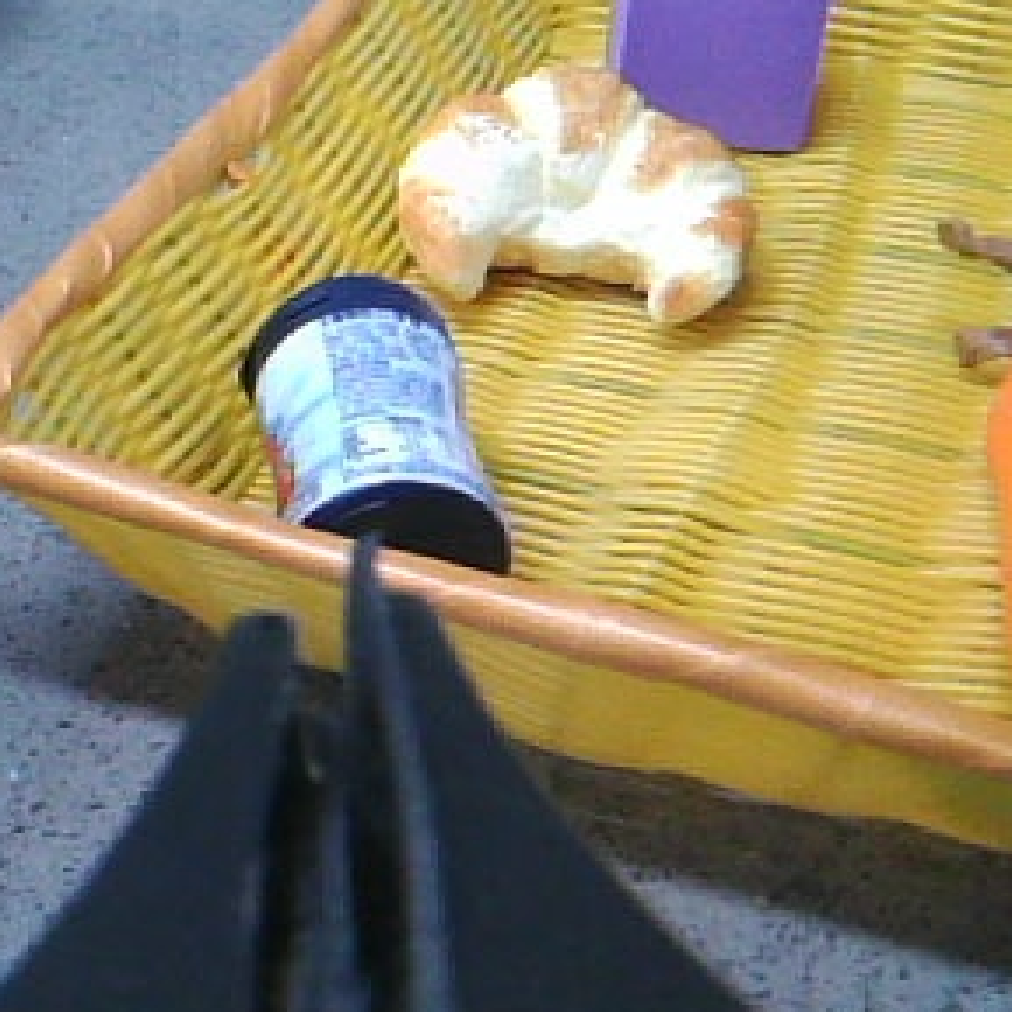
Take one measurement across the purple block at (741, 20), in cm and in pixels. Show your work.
Physical size ≈ 6.1 cm
Endpoints: (618, 8), (823, 28)
Size in the image = √((823 − 618)² + (28 − 8)²) = 206 px
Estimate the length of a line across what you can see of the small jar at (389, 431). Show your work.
Physical size ≈ 4.1 cm
Endpoints: (275, 465), (463, 410)
Size in the image = √((463 − 275)² + (465 − 410)²) = 196 px
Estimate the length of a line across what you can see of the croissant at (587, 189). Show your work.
Physical size ≈ 9.5 cm
Endpoints: (400, 167), (755, 209)
Size in the image = √((755 − 400)² + (209 − 167)²) = 357 px
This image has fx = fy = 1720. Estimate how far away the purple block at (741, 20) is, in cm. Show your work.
Depth = focal length × physical size / size in the image = 1720 × 6.1 / 206 = 50.9 cm
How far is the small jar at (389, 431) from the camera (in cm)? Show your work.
Depth = focal length × physical size / size in the image = 1720 × 4.1 / 196 = 36.0 cm
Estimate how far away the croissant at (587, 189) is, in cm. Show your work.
Depth = focal length × physical size / size in the image = 1720 × 9.5 / 357 = 45.8 cm
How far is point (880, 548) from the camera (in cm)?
39.1
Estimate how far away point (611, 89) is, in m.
0.478
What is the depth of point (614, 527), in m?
0.394
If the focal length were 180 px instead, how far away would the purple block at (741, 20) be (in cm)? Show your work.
Depth = focal length × physical size / size in the image = 180 × 6.1 / 206 = 5.3 cm
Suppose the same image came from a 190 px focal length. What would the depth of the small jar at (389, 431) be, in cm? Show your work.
Depth = focal length × physical size / size in the image = 190 × 4.1 / 196 = 4.0 cm
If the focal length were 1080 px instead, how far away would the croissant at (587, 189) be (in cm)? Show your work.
Depth = focal length × physical size / size in the image = 1080 × 9.5 / 357 = 28.7 cm
